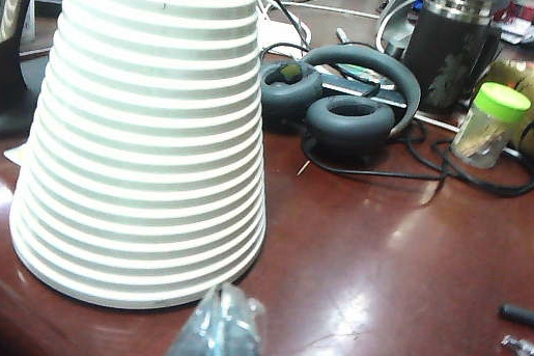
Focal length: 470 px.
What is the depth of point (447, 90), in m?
0.580
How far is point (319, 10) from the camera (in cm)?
105.0
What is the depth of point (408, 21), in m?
1.022
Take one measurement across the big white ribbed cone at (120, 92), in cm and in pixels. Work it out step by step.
Actual size ≈ 12.2 cm
Edge pixels: (40, 92), (260, 92)
Size in pixels = 260 − 40 = 220 px
